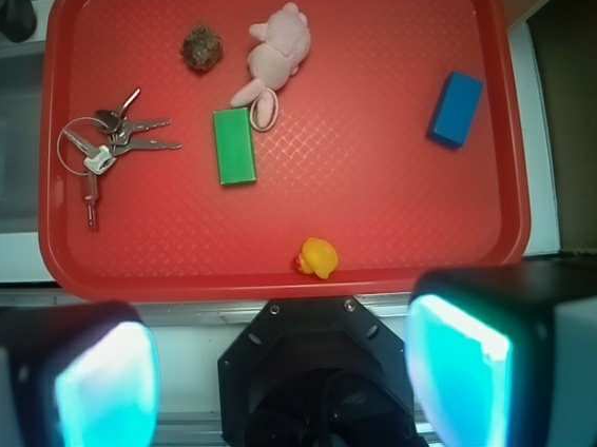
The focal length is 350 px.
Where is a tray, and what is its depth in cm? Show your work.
Position in the image: (281, 273)
Edges: (42, 134), (517, 115)
Apparent span = √((517 − 42)² + (134 − 115)²) = 475 px
Real span ≈ 41.4 cm
Depth = focal length × real span / apparent span = 350 × 41.4 / 475 = 30.5 cm
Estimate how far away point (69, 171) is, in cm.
29.7
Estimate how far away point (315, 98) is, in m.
0.307
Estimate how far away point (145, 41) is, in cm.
30.9
